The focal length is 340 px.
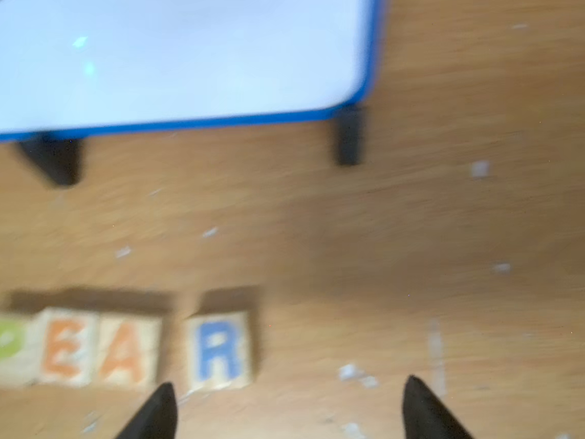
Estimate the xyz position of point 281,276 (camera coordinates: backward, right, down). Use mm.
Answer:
(-172, -6, 26)

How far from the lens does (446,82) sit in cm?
17.9

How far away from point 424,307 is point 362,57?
0.362ft

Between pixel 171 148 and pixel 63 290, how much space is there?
0.288 feet

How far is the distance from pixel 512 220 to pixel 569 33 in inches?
3.83

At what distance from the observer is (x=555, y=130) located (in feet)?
0.577

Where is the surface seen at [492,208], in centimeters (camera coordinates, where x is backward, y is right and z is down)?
(-17.3, 9.7, -0.5)

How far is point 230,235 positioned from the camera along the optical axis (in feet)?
0.572

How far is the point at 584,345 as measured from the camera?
0.166 m

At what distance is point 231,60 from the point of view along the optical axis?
14.5 centimetres

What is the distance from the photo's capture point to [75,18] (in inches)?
5.17

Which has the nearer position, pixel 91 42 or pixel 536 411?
pixel 91 42

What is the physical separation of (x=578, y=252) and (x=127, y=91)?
0.733ft

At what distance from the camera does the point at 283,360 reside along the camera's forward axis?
16.8 centimetres

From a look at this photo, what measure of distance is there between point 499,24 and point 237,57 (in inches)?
5.52

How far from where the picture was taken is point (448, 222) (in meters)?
0.173

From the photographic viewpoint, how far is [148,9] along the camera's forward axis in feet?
0.424

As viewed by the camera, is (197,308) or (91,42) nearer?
(91,42)

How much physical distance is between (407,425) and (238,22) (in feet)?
0.457

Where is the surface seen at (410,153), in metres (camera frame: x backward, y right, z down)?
(-0.176, 0.059, -0.031)
